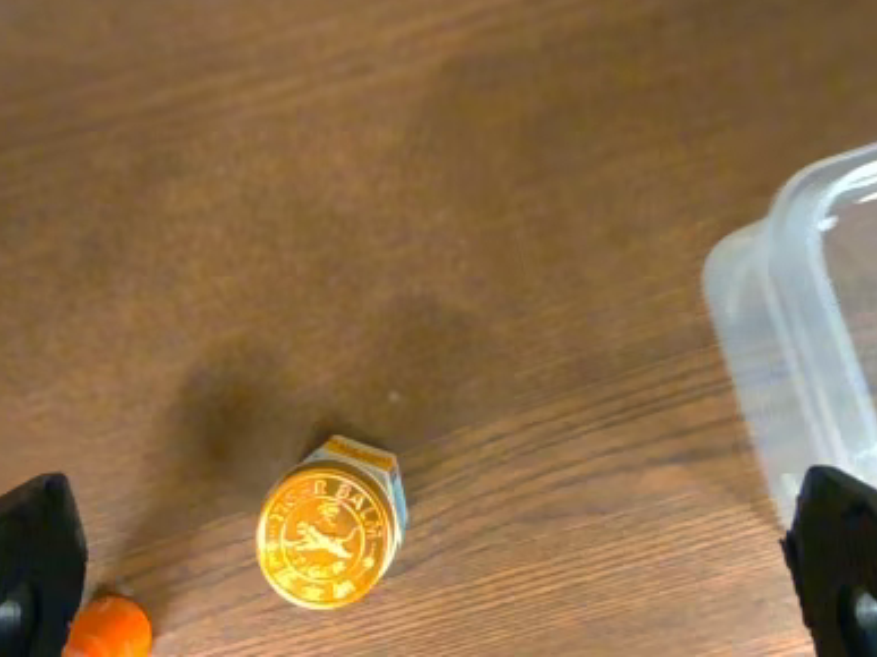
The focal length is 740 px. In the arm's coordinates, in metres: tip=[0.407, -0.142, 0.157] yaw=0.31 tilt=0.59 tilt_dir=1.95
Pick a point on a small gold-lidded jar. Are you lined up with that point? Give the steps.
Small gold-lidded jar: at (334, 513)
Going straight down, the gripper lands at: (465, 406)
Offset right in the image ≈ -0.036 m
Offset up in the image ≈ -0.025 m
Image right, in the arm's axes = (cos(yaw), sin(yaw)) = (cos(0.31), sin(0.31)) = (0.952, 0.305)
Image up, in the arm's axes = (-sin(yaw), cos(yaw)) = (-0.305, 0.952)
Move = offset right × image right + offset up × image up = -0.036 × (0.952, 0.305) + (-0.025) × (-0.305, 0.952) = (-0.027, -0.035) m
Target = tip + move = (0.407, -0.142) + (-0.027, -0.035) = (0.380, -0.177) m
Distance to move = √((-0.027)² + (-0.035)²) = 0.044 m
Lined up (within 0.02 m)? 0.044 ≥ 0.02, so no
